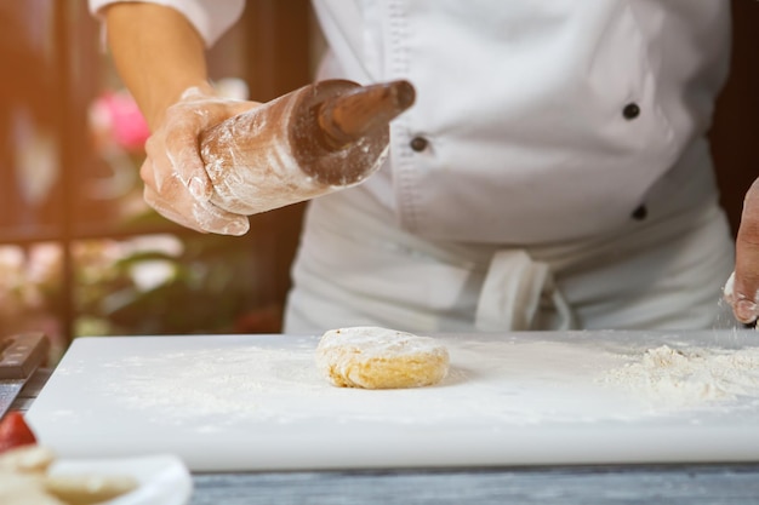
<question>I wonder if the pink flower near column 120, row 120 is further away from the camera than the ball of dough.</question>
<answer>Yes</answer>
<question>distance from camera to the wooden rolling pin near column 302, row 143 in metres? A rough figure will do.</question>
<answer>1.2 m</answer>
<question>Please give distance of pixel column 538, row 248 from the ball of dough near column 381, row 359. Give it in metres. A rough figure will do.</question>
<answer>0.4 m</answer>
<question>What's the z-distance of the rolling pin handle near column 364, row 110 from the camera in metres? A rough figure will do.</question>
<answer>1.2 m</answer>
